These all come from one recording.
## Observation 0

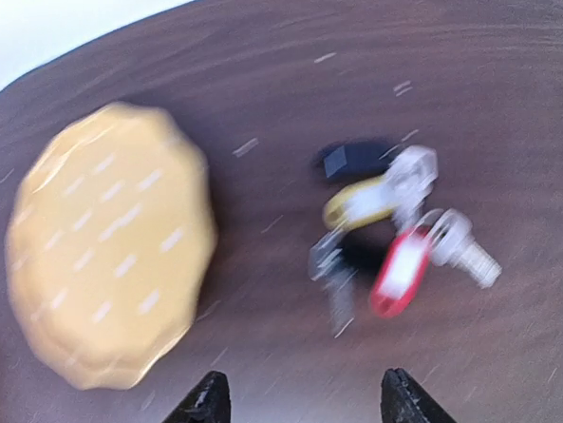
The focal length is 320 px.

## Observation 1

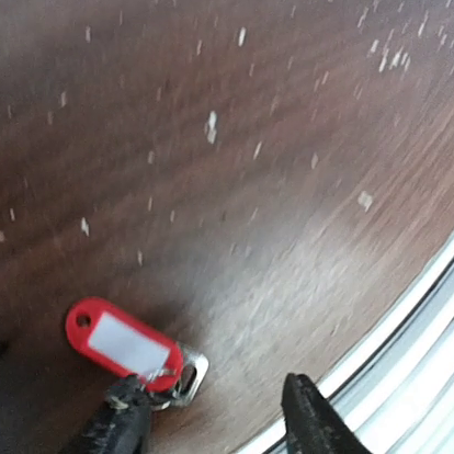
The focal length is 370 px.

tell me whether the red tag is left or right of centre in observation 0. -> right
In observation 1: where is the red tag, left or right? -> left
